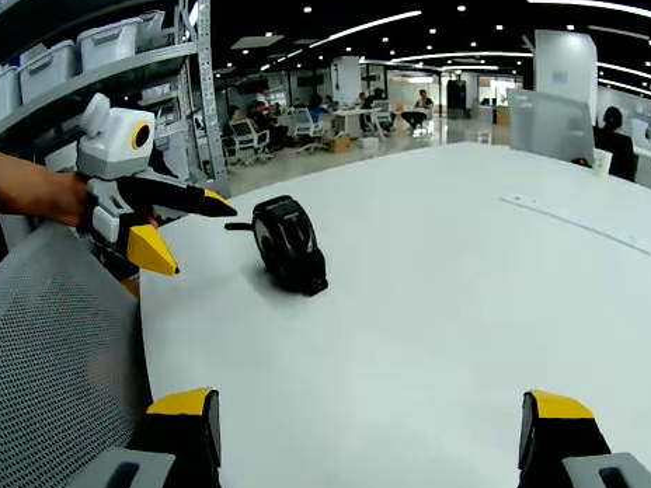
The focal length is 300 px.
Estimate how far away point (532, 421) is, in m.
0.080
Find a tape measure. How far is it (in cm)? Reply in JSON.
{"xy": [291, 246], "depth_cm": 27.8}
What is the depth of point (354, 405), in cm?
17.8
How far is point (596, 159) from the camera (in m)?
0.708
